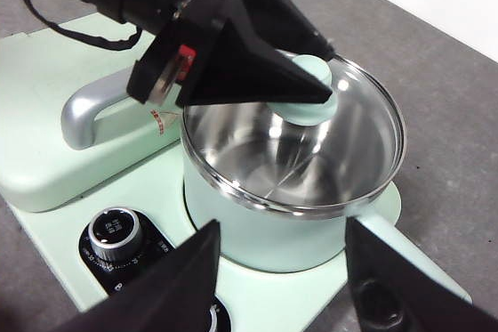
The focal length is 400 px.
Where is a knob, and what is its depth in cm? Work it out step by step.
Pixel: (116, 232)
Opposite edges: (108, 209), (122, 260)
Size in the image = √((122 - 108)² + (260 - 209)²) = 53 px
Physical size ≈ 3.7 cm
Distance = focal length · physical size / size in the image = 400 · 3.7 / 53 = 27.9 cm
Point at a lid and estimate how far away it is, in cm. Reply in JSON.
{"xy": [279, 166], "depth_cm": 32.2}
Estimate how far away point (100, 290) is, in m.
0.270
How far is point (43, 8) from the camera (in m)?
0.549
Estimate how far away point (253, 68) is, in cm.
21.1
